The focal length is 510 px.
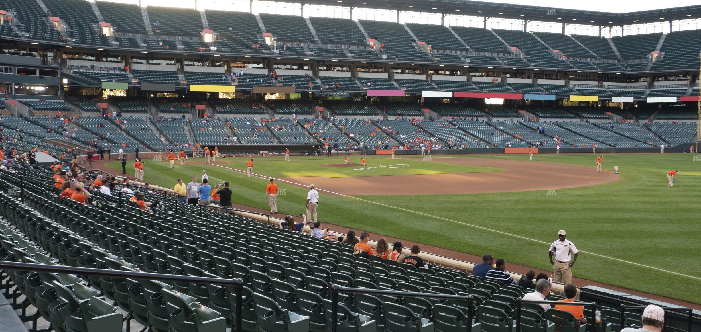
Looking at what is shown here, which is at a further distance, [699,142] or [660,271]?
[699,142]

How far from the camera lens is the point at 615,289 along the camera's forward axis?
1387cm

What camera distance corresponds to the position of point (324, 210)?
25.9m

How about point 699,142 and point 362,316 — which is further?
point 699,142

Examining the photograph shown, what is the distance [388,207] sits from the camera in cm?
2675

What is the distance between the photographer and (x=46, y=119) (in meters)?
53.1

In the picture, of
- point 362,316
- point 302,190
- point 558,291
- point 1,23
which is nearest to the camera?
point 362,316

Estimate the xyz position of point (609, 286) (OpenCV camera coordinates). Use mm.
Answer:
(7242, 3371, 14148)

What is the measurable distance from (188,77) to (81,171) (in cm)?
4697

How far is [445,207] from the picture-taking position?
26797 mm

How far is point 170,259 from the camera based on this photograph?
8.41 meters

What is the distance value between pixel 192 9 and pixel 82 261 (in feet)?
259

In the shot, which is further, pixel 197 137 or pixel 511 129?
pixel 511 129

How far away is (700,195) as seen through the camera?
98.9 feet

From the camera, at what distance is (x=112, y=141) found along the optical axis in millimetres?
54844

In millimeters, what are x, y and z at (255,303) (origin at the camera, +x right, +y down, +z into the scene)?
(-1205, 1739, 6430)

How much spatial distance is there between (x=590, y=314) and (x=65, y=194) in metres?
14.7

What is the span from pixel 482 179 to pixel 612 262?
23290 mm

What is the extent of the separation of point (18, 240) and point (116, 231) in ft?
7.83

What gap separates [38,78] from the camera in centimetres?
5916

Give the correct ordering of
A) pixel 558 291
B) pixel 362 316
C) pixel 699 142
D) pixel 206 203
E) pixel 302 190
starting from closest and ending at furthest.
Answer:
pixel 362 316 < pixel 558 291 < pixel 206 203 < pixel 302 190 < pixel 699 142

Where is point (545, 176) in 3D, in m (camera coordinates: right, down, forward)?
(16.16, 0.84, 42.06)

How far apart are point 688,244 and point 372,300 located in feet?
53.2
